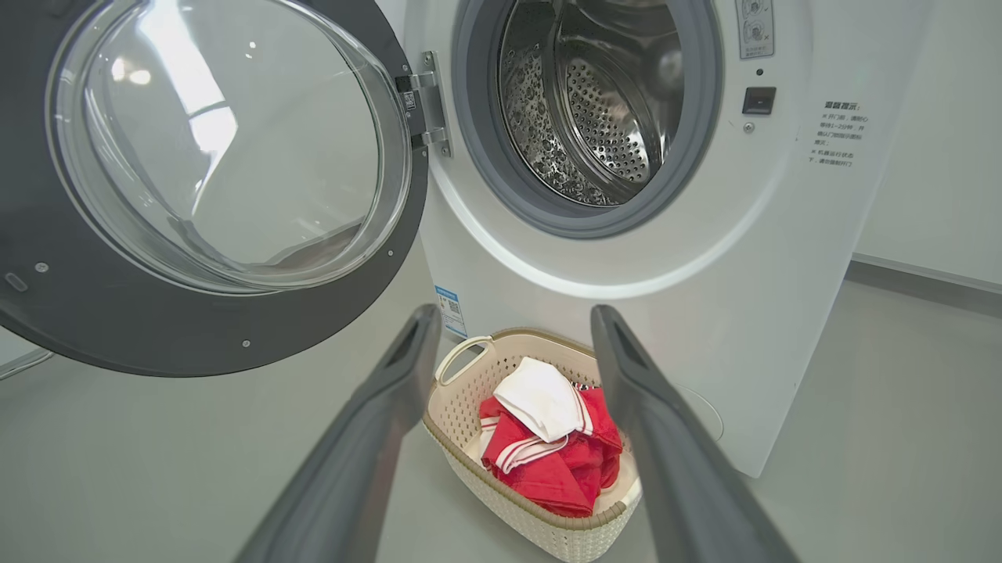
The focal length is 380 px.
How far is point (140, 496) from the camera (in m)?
0.606
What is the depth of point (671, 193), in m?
0.401
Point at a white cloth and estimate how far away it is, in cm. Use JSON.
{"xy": [537, 396], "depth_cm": 52.1}
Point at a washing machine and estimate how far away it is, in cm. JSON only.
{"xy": [624, 147], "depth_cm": 78.0}
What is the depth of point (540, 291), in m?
0.563
